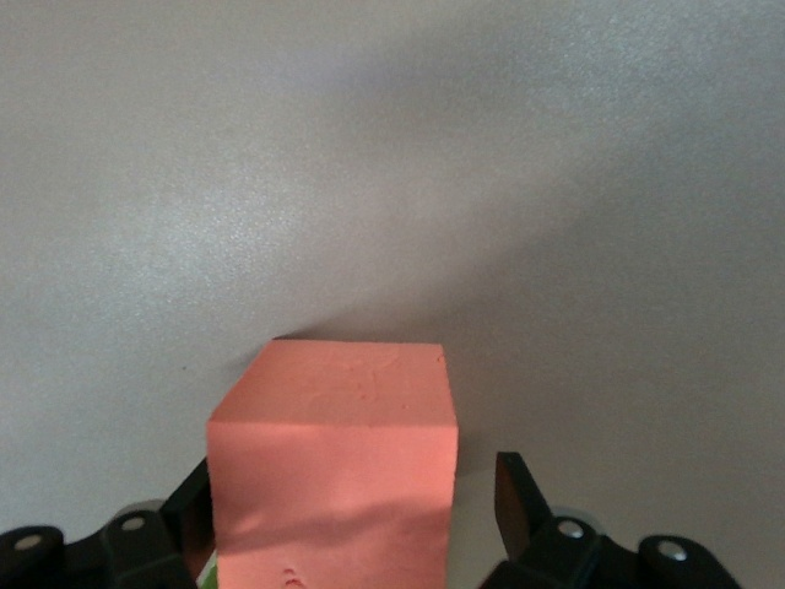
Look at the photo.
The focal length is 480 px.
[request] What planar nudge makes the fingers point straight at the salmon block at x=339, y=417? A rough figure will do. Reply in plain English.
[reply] I'd say 0cm to the left and 4cm up.
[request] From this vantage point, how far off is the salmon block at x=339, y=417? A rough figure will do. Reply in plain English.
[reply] The camera is 12cm from the salmon block at x=339, y=417.
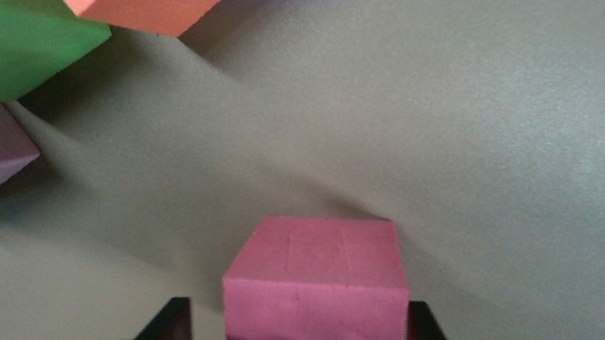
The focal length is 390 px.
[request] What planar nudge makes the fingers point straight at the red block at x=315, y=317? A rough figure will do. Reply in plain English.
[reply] I'd say 1cm to the right and 2cm up.
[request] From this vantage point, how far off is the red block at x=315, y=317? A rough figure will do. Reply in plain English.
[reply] The camera is 12cm from the red block at x=315, y=317.
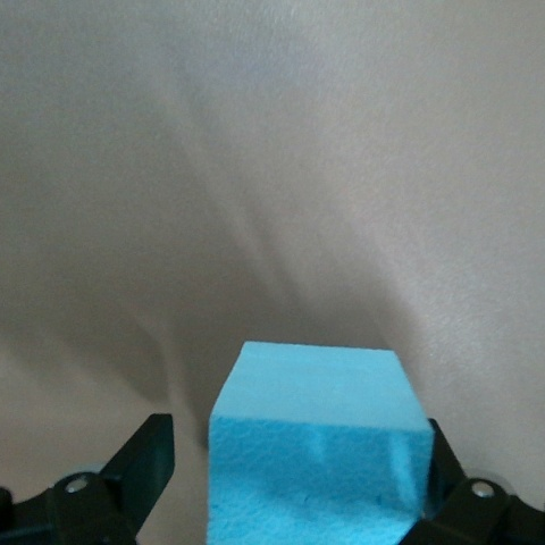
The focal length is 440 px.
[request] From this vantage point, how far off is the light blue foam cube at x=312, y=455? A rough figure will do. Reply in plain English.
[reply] The camera is 11cm from the light blue foam cube at x=312, y=455.
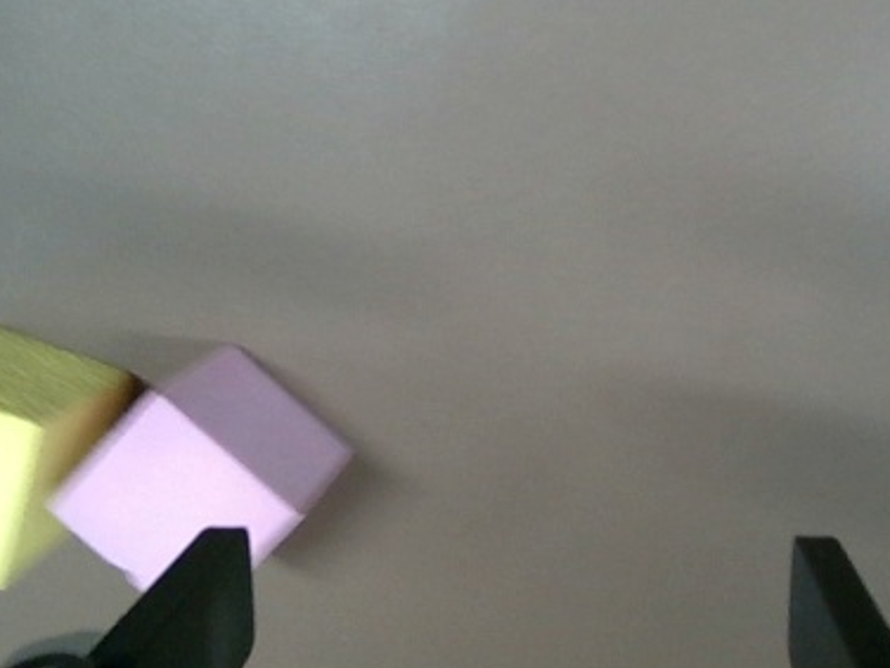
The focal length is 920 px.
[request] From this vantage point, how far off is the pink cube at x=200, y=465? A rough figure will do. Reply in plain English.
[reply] The camera is 30cm from the pink cube at x=200, y=465.
